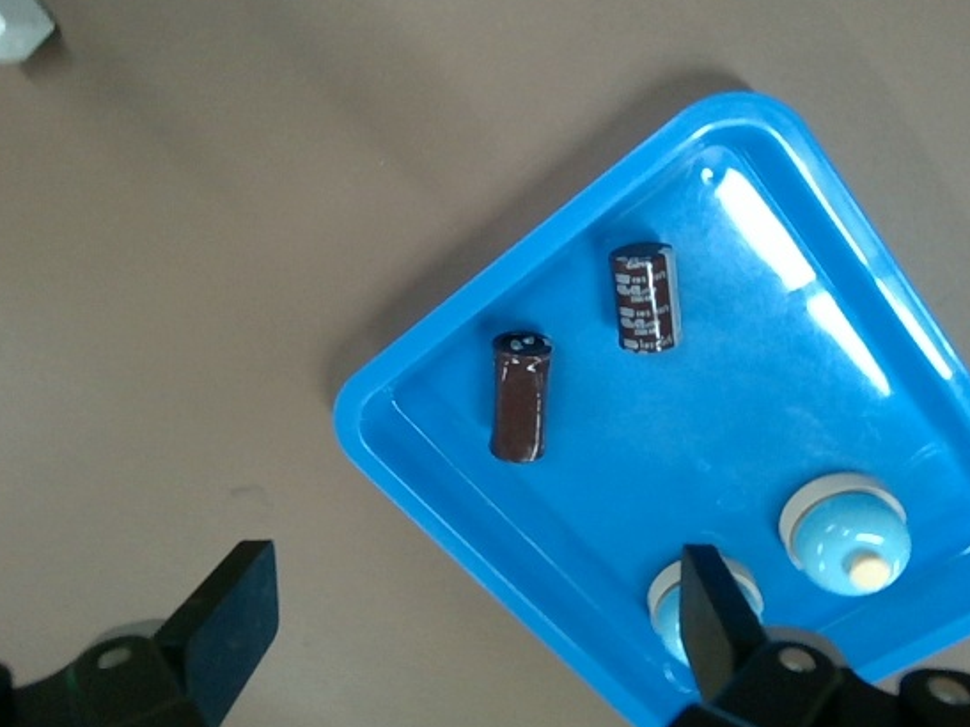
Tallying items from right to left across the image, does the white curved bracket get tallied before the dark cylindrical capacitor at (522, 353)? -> no
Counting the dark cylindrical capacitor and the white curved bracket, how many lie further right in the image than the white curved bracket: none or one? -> one
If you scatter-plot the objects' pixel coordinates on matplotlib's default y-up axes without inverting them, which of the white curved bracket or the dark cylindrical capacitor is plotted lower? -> the white curved bracket
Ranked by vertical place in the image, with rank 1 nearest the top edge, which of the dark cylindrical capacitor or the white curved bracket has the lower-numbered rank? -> the white curved bracket
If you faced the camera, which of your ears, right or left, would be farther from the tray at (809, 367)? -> right
